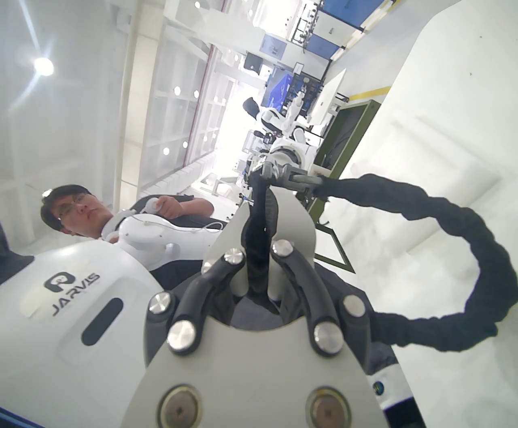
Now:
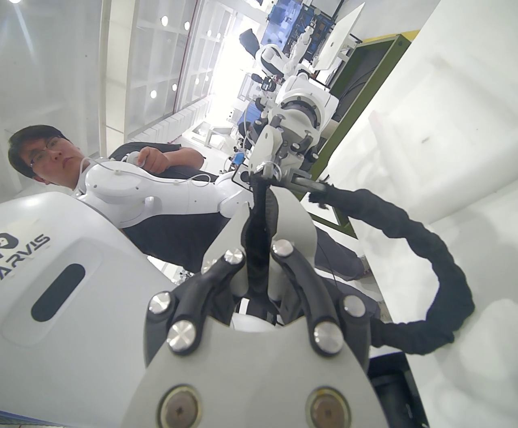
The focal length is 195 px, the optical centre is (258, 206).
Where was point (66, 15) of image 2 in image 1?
[92, 87]
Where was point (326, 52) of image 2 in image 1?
[317, 111]
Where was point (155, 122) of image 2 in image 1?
[166, 175]
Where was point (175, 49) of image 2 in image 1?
[186, 113]
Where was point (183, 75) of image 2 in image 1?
[193, 134]
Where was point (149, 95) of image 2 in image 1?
[162, 152]
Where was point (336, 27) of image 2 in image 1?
[324, 89]
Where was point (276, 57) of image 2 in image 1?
[274, 117]
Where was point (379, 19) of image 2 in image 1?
[361, 78]
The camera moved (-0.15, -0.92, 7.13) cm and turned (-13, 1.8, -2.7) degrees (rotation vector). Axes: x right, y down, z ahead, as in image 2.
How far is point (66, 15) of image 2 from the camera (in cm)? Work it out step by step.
Same point in image 1: (92, 87)
Lens distortion: too large to triangulate
Depth by eye: about 242.5 cm
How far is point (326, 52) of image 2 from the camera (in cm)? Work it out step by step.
Same point in image 1: (317, 111)
Lens distortion: too large to triangulate
Depth by eye: about 217.2 cm
